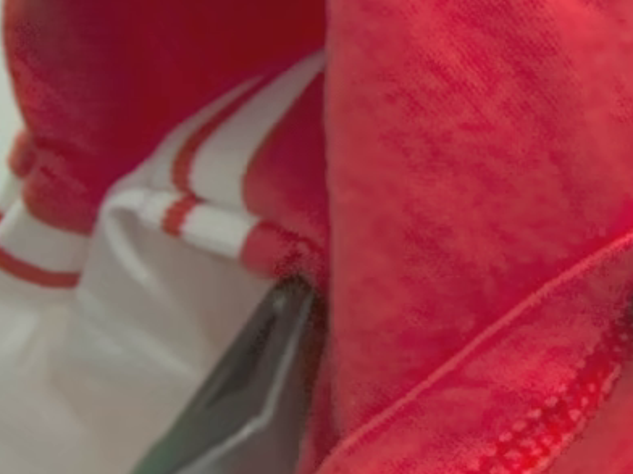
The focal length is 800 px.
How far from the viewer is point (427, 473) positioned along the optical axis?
107 millimetres

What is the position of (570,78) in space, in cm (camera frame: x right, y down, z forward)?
(3.5, -2.2, 10.5)

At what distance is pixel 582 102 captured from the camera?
106 millimetres

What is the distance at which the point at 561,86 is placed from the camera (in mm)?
104

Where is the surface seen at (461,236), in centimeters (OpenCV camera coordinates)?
(2.0, 0.0, 10.6)

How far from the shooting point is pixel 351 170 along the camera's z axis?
103 millimetres

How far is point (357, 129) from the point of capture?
0.102 m

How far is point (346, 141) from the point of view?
0.334 ft

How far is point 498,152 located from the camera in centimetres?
10.5

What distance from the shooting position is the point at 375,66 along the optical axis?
9.9cm

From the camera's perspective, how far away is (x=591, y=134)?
10.7cm
